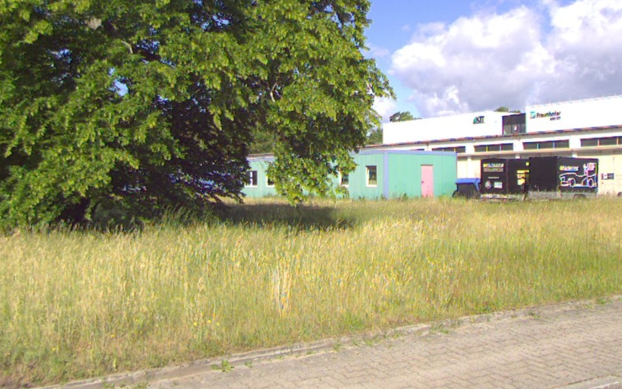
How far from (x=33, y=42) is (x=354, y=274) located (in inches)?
436

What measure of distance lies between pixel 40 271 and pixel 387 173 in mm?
31978

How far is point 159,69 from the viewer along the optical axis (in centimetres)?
1322

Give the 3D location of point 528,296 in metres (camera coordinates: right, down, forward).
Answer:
(2.40, 1.09, 7.54)

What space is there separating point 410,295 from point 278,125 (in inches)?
268

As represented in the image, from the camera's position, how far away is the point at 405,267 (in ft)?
25.8

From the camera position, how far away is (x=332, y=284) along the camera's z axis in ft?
23.7

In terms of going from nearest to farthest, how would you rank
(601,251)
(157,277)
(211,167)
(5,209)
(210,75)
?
(157,277), (601,251), (210,75), (5,209), (211,167)

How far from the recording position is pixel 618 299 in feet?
26.1

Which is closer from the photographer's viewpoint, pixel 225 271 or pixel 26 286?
pixel 26 286

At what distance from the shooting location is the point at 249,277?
711 centimetres

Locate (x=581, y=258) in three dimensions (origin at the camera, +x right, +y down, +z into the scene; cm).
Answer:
(356, 81, 901)

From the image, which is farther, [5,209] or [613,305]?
[5,209]

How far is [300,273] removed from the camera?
7459 mm

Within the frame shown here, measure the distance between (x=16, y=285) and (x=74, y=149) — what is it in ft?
23.8

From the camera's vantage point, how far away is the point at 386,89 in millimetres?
19452

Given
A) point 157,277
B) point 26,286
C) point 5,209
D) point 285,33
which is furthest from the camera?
point 5,209

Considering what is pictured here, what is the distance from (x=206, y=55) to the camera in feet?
40.5

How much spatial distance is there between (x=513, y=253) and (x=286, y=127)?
564 centimetres

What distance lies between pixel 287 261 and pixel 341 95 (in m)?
5.83

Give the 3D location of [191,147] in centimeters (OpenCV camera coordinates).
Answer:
(-360, -135, 1946)

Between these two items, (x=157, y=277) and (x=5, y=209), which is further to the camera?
(x=5, y=209)

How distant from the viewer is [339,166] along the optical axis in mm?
14153
